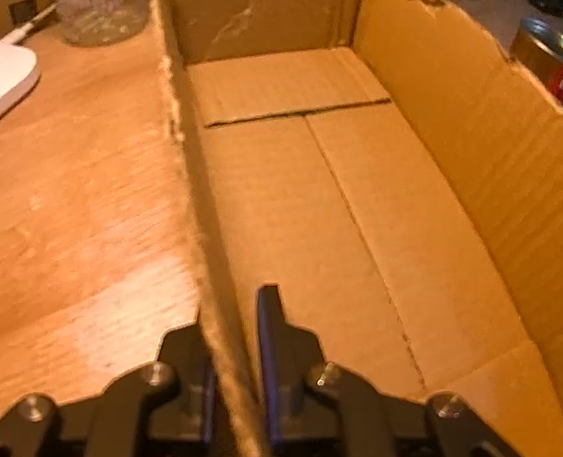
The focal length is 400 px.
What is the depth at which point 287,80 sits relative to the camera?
20.8 centimetres

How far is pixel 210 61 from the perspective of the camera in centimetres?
21.1

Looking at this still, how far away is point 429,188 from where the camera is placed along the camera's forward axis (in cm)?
17.7

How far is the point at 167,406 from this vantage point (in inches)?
2.87

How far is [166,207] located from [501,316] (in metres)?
0.14

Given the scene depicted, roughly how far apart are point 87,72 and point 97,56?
0.060 feet

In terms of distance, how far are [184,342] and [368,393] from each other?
4.4 cm

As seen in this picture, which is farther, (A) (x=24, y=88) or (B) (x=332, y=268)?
(A) (x=24, y=88)

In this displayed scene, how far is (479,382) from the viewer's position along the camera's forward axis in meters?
0.13

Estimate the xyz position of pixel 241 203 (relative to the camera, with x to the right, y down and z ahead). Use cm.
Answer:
(-1.6, -1.0, 16.2)

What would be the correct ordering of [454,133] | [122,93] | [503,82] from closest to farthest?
[503,82] < [454,133] < [122,93]

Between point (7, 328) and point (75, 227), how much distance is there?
0.05 metres

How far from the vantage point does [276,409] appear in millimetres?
73

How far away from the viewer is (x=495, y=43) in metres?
0.14

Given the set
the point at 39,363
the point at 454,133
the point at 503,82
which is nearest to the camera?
the point at 39,363

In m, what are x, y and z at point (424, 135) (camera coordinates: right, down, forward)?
(0.074, -0.046, 0.190)

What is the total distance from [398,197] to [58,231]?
5.71 inches

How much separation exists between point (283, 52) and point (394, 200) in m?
0.12

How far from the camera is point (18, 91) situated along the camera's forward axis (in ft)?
0.58

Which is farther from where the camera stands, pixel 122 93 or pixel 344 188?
pixel 122 93

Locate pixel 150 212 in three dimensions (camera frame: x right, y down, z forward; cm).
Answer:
(-5.2, -0.6, 15.4)

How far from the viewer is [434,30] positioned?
0.16 metres

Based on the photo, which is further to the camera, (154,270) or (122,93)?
(122,93)
